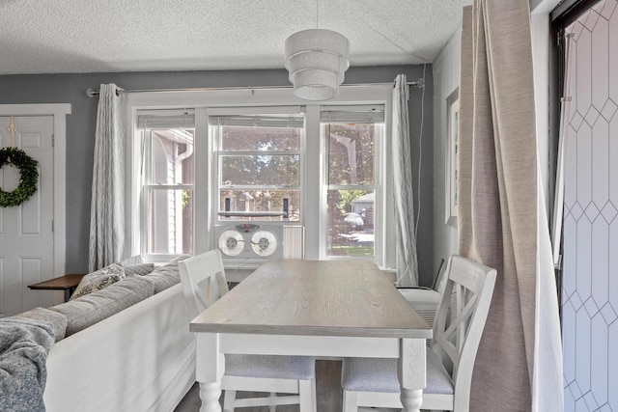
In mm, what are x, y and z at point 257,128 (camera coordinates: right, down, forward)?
(-476, -712, 3379)

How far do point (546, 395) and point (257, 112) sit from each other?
2806 mm

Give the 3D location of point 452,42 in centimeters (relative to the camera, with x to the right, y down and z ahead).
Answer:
(102, -116, 262)

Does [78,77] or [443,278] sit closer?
[443,278]

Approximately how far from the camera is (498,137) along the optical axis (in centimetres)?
153

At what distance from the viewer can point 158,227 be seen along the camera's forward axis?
11.5 ft

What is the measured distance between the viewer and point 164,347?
5.98ft

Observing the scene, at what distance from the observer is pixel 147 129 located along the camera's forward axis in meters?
3.43

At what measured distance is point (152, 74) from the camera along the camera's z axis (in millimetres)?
3348

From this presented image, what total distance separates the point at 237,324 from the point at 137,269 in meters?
1.76

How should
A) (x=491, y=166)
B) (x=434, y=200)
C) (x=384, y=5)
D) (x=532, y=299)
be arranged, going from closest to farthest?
(x=532, y=299), (x=491, y=166), (x=384, y=5), (x=434, y=200)

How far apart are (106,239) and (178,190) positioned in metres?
0.74

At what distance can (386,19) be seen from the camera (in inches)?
95.4

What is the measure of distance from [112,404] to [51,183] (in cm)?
276

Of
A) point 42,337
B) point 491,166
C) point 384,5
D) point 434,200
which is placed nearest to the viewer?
point 42,337

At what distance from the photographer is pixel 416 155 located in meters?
3.14

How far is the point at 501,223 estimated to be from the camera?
1.61 metres

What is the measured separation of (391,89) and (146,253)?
269 centimetres

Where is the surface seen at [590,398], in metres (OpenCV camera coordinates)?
(1.09, 0.74, 1.42)

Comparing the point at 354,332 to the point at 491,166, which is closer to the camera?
the point at 354,332

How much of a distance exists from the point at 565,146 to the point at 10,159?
13.7 ft

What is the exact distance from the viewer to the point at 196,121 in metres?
3.32

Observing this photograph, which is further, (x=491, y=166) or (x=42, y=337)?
(x=491, y=166)
